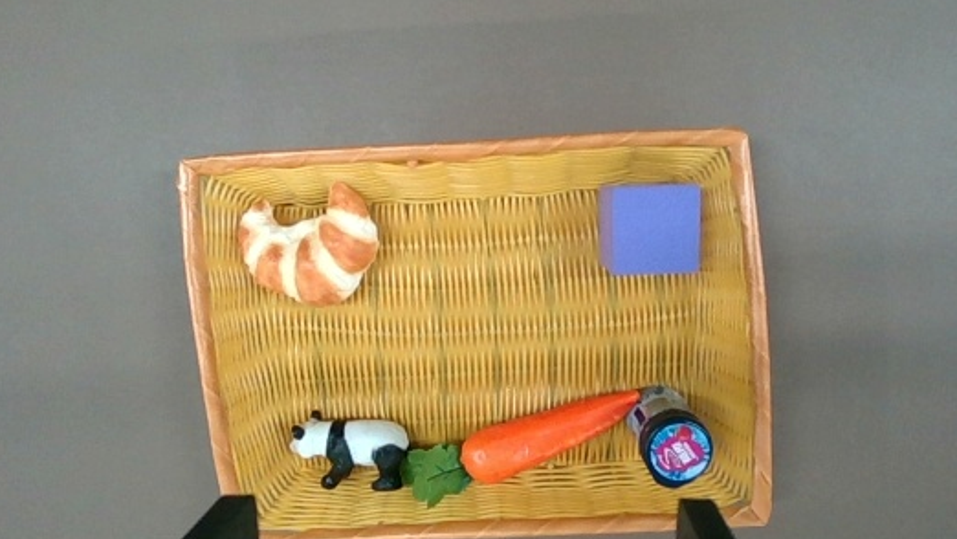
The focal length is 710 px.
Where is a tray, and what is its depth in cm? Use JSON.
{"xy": [488, 318], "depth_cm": 55.5}
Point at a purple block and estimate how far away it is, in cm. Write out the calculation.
Position in the image: (649, 222)
Endpoints: (650, 186), (650, 274)
Size in the image = 274 - 186 = 88 px
Actual size: about 6.0 cm
Distance from the camera = focal length * actual size / size in the image = 710 * 6.0 / 88 = 48.4 cm
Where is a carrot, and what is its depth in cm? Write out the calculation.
Position in the image: (508, 448)
Endpoints: (464, 465), (638, 396)
Size in the image = sqrt((638 - 464)^2 + (465 - 396)^2) = 187 px
Actual size: about 14.1 cm
Distance from the camera = focal length * actual size / size in the image = 710 * 14.1 / 187 = 53.5 cm
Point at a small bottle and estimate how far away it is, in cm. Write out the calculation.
Position in the image: (675, 439)
Endpoints: (640, 448), (697, 420)
Size in the image = sqrt((697 - 640)^2 + (448 - 420)^2) = 64 px
Actual size: about 4.3 cm
Distance from the camera = focal length * actual size / size in the image = 710 * 4.3 / 64 = 47.7 cm
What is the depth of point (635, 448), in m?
0.555
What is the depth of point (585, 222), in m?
0.547
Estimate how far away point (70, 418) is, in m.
0.567
